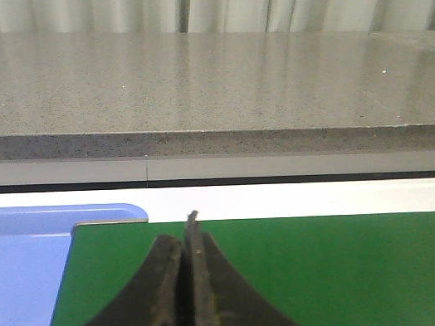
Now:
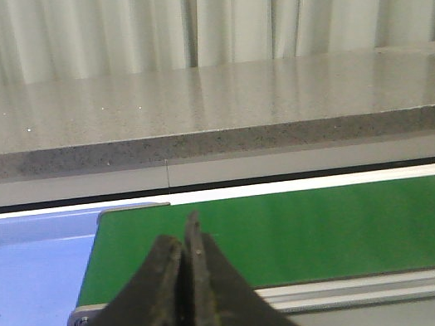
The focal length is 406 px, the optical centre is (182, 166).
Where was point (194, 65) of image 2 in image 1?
[184, 30]
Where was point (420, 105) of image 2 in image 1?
[406, 123]
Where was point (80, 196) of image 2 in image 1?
[55, 183]
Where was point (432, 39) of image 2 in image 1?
[428, 27]
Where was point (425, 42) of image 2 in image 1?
[421, 31]
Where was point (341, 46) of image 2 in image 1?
[337, 24]
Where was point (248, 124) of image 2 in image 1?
[234, 126]
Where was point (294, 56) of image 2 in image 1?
[287, 31]
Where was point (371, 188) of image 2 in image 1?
[347, 223]
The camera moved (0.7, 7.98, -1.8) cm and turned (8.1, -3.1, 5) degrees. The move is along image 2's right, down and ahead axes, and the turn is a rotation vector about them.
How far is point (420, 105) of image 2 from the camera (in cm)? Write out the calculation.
Same point in image 1: (406, 123)
Lens distortion: small
With the camera's turn undone = (406, 123) rotated by (-8.1, 3.1, -5) degrees = (431, 159)
Parallax in y = 159 - 105 = 54 px
Pixels from centre = 159 - 166 = -7 px
Depth = (focal length * move down - pixels from centre * move ahead) / parallax = (406 * 7.98 - (-7) * (-1.8)) / 54 = (3239.88 - 12.6) / 54 = 3227.28 / 54 = 59.8 cm
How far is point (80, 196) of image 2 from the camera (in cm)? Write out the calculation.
Same point in image 1: (55, 183)
Lens distortion: small
With the camera's turn undone = (55, 183) rotated by (-8.1, 3.1, -5) degrees = (81, 251)
Parallax in y = 251 - 196 = 55 px
Pixels from centre = 251 - 166 = 85 px
Depth = (focal length * move down - pixels from centre * move ahead) / parallax = (406 * 7.98 - 85 * (-1.8)) / 55 = (3239.88 - (-153)) / 55 = 3392.88 / 55 = 61.7 cm
